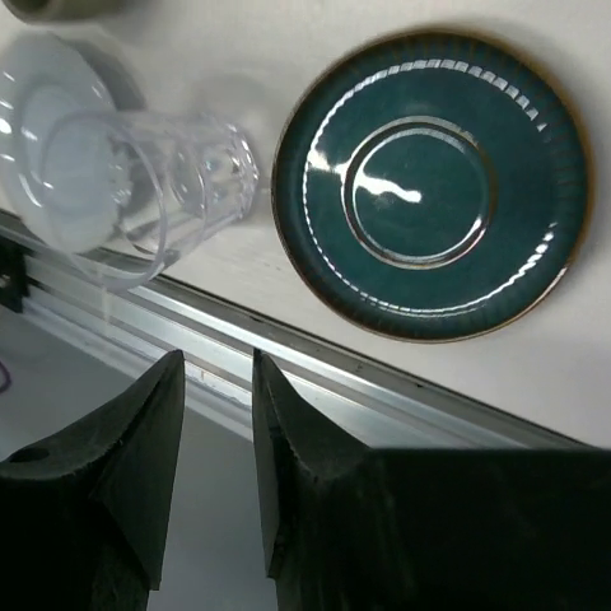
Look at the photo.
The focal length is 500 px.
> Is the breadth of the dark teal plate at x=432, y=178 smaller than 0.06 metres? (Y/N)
N
